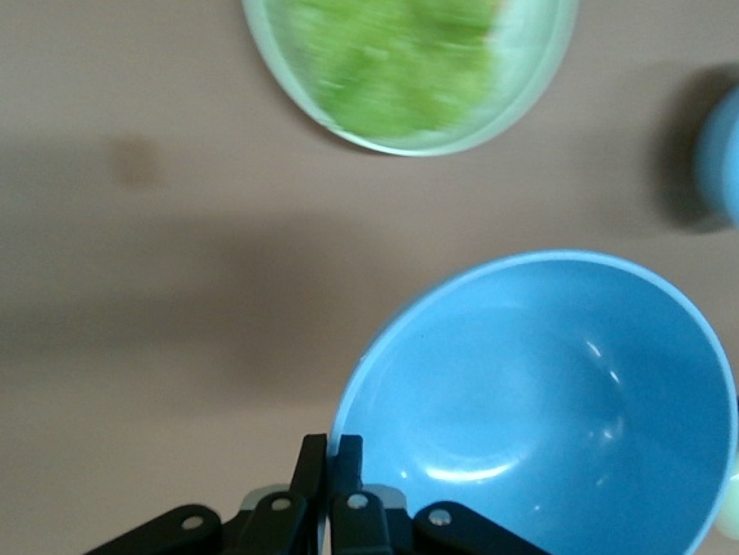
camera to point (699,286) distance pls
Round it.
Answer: 0.44 m
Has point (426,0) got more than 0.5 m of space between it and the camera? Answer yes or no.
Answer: no
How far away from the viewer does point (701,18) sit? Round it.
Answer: 0.36 m
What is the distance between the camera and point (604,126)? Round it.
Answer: 0.37 m
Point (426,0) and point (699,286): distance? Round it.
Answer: 0.34 m
